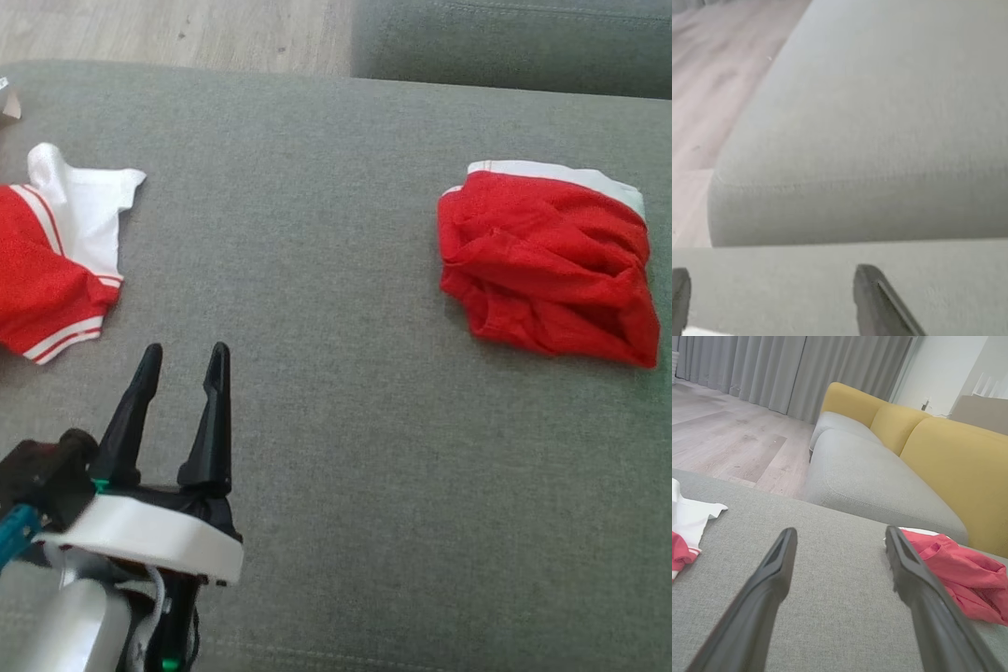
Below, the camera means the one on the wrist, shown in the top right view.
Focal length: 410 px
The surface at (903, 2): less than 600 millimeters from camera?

No.

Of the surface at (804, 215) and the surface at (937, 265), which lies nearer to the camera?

surface at (937, 265)

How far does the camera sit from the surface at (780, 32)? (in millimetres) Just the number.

2456

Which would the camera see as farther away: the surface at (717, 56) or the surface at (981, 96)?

surface at (717, 56)

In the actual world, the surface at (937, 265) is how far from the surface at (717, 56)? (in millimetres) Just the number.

2236

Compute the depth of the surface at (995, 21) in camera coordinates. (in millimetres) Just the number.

752

